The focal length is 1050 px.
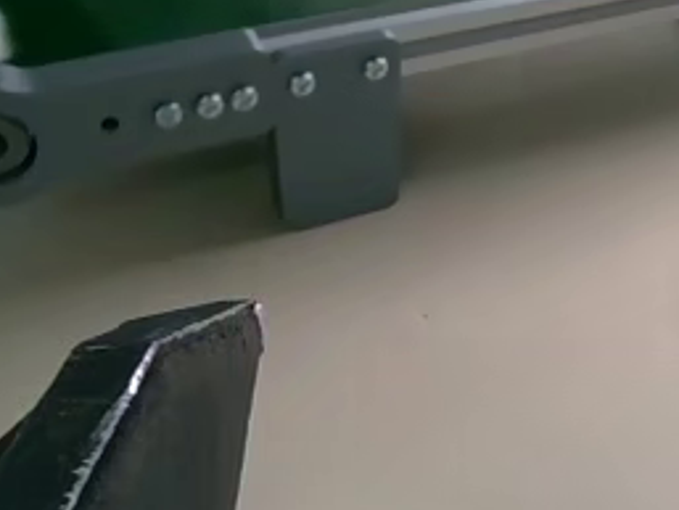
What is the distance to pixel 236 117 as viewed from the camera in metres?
0.30

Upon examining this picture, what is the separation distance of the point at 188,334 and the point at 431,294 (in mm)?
220

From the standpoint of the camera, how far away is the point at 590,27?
319 millimetres

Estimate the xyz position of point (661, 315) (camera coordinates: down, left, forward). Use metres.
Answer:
(0.018, -0.095, 0.299)

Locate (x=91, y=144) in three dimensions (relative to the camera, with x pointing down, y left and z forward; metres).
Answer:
(-0.029, 0.063, 0.286)

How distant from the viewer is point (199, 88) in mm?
288

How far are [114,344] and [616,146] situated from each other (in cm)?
30.8

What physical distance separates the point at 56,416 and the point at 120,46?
0.743 ft

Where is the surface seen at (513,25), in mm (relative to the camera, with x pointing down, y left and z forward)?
(-69, -52, 313)

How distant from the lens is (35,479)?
0.222 ft

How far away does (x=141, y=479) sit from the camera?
0.239 feet

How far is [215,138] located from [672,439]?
5.82 inches

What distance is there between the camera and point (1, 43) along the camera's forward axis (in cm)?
28.6

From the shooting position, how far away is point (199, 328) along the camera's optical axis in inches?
3.54

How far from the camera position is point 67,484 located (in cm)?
6.7

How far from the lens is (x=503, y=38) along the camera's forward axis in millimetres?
313

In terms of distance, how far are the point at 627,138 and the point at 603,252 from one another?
6.7 cm
